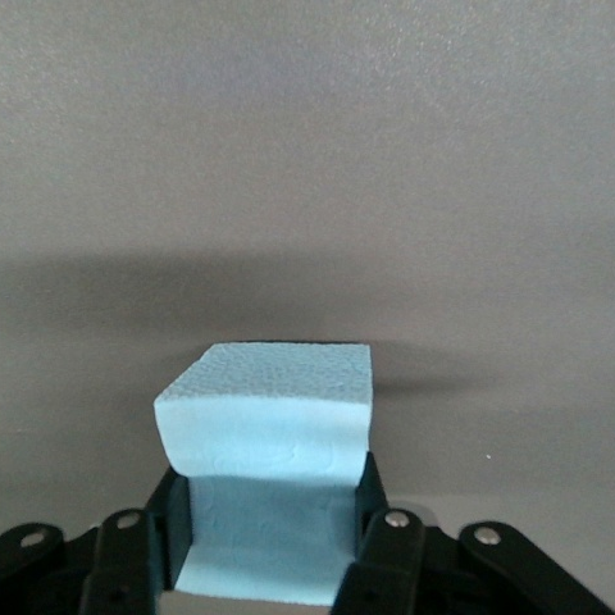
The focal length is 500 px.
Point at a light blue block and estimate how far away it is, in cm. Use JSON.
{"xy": [263, 423], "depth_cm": 13.1}
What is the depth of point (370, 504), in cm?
12.6
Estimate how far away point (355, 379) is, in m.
0.148
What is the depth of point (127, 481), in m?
0.215
